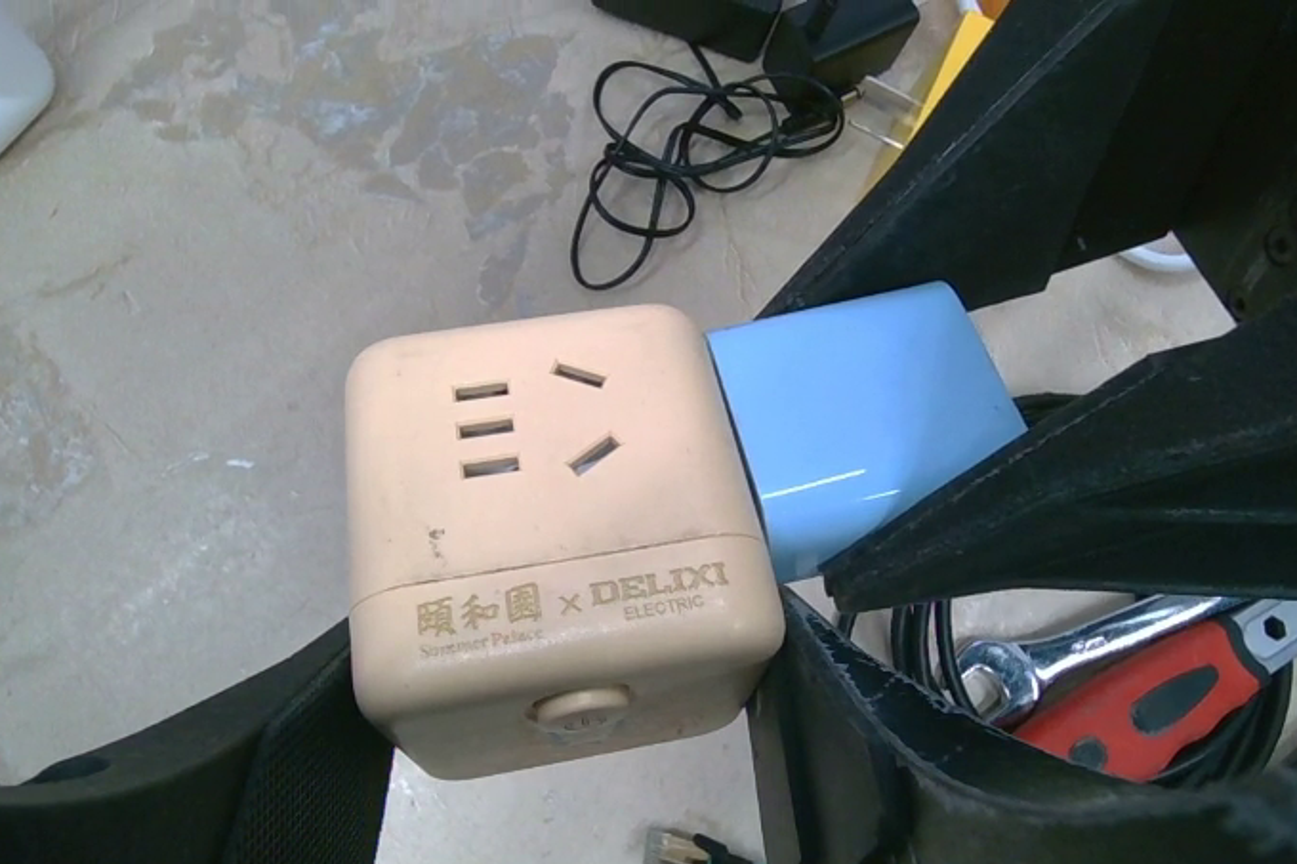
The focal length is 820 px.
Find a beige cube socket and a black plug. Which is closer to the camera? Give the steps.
Beige cube socket: at (565, 618), depth ≈ 10.1 cm
Black plug: at (840, 39), depth ≈ 29.8 cm
Depths: 10.1 < 29.8
Closer to the camera: beige cube socket
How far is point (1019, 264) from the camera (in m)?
0.141
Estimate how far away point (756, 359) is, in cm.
12.8
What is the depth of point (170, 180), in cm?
30.5
